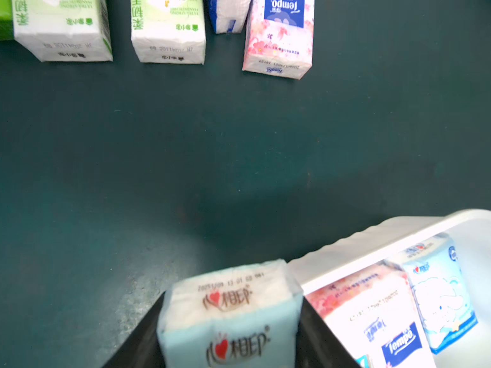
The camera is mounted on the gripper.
Q1. Along the direction of approach, how far does the white plastic tray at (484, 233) lie ahead of the tips?
(a) 51.3 cm (b) 5.6 cm (c) 24.5 cm (d) 11.7 cm
A1. (b) 5.6 cm

Q2. Tell me which way, left or right, the TCP should go for the white plastic tray.
(a) right (b) left
A2. (a) right

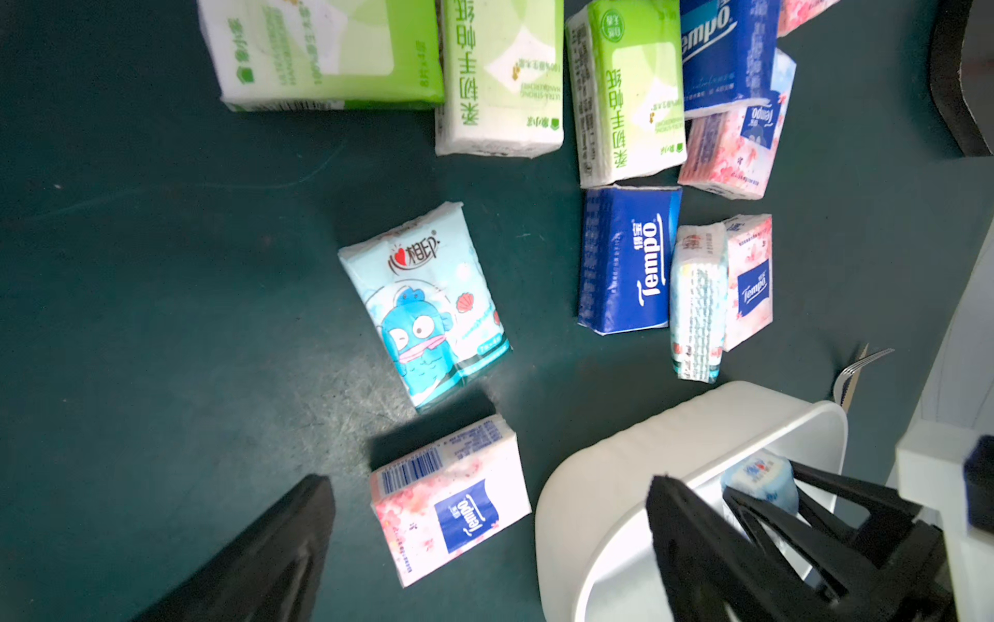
Q3. Along the direction of approach, how far does the teal packet at (415, 273) lie ahead of the tips?
(a) 11.9 cm (b) 6.5 cm
A3. (b) 6.5 cm

Q4. Tell me which way, left or right, the TCP should go for the dark blue Tempo packet at (629, 216).
(a) left (b) right
A4. (b) right

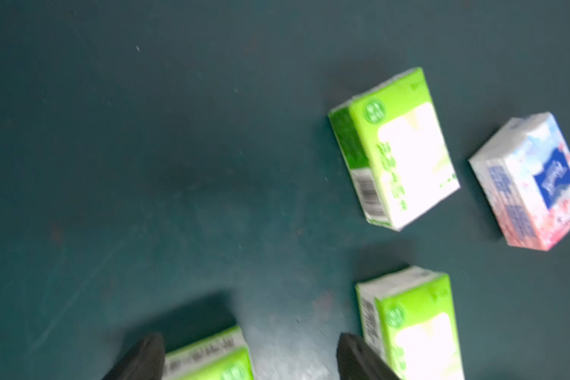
Q5. Along the direction of approach, how far does the pale green packet at (387, 130) lie ahead of the tips?
(a) 5.6 cm (b) 7.9 cm
A5. (b) 7.9 cm

Q6. Tell me which way, left or right, the TCP should go for the pale green packet at (387, 130).
(a) right (b) left
A6. (a) right

